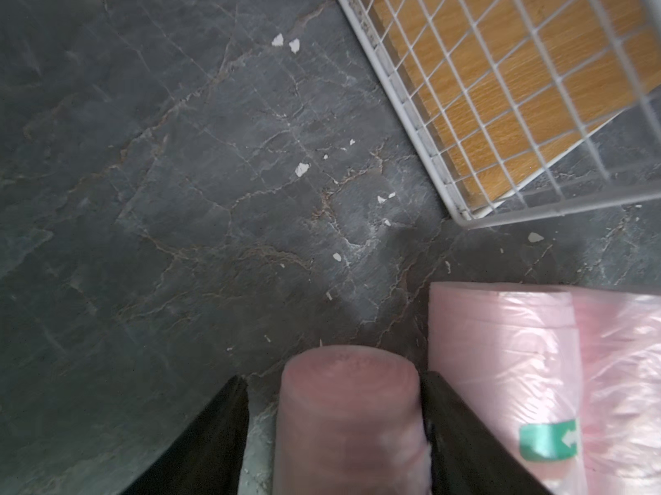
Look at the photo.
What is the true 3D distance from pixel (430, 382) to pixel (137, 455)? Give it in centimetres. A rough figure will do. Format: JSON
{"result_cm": 10}
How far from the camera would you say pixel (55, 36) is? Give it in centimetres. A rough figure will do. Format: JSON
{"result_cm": 10}
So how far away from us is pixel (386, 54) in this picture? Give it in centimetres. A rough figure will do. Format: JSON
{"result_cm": 12}
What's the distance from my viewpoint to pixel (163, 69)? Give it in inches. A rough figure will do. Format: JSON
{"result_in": 4}
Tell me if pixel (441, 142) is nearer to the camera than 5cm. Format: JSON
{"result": false}
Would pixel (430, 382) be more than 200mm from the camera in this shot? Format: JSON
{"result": false}
